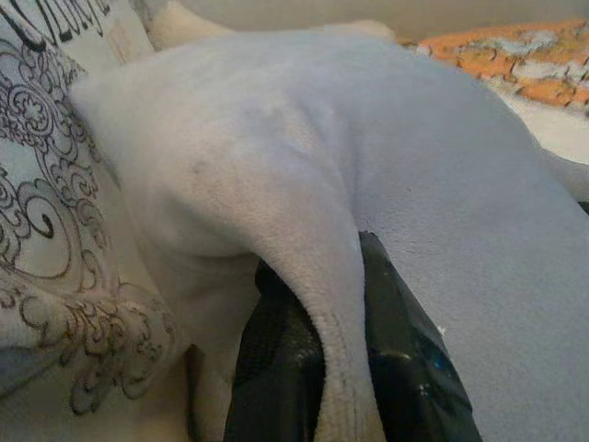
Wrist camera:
Prompt: Would you say the surface at (37,152) or the point at (303,240) is farther from the camera?
Response: the surface at (37,152)

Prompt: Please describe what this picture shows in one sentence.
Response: A black gripper is pinching a fold of plain, pale grey fabric, with a white fabric bearing dark ornate swirls on the left and an orange and white patterned area at the upper right.

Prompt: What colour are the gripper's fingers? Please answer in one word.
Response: Black

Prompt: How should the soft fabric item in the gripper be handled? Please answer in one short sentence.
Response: Keep a firm hold on the pinched fold and lift it slowly so that the fabric does not slip or snag.

Prompt: Which is farther away in this picture, the surface at (257,110) or the surface at (21,307)?
Response: the surface at (21,307)

Prompt: Which is further into the scene, the surface at (396,227) or the surface at (359,337)?
Response: the surface at (396,227)

